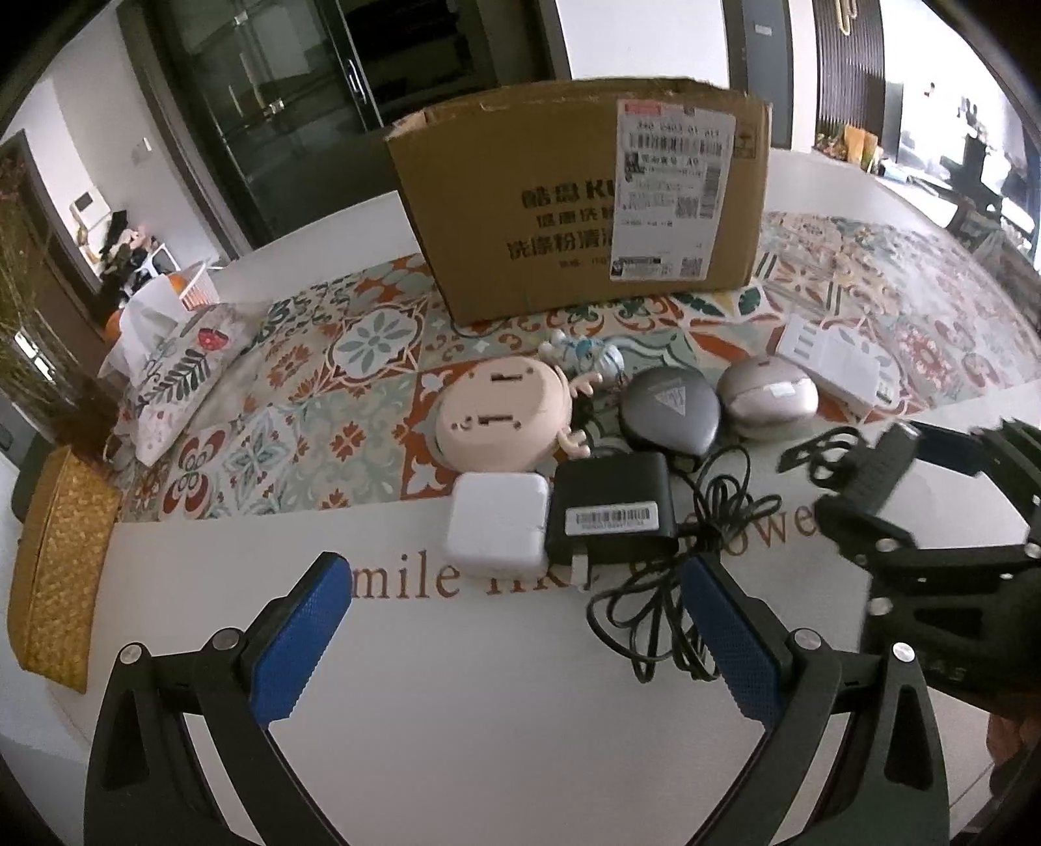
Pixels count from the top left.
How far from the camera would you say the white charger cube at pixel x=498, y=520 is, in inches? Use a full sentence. Relative to the camera, the white charger cube at pixel x=498, y=520 sits at a depth of 6.7 in.
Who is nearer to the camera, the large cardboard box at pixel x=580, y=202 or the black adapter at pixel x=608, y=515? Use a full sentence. Measured from the camera, the closer of the large cardboard box at pixel x=580, y=202 and the black adapter at pixel x=608, y=515 is the black adapter.
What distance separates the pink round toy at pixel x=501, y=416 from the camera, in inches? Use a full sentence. The camera is separated from the pink round toy at pixel x=501, y=416 by 7.6 in.
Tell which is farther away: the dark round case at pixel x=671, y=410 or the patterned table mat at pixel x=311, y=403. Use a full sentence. Of the dark round case at pixel x=671, y=410 and the patterned table mat at pixel x=311, y=403, the more distant from the viewpoint is the patterned table mat.
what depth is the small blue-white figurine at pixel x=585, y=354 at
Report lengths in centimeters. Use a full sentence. The camera is separated from the small blue-white figurine at pixel x=585, y=354 by 21.9 cm.
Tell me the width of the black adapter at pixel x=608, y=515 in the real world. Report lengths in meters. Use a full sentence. Width-wise, the black adapter at pixel x=608, y=515 comes in at 0.053 m.
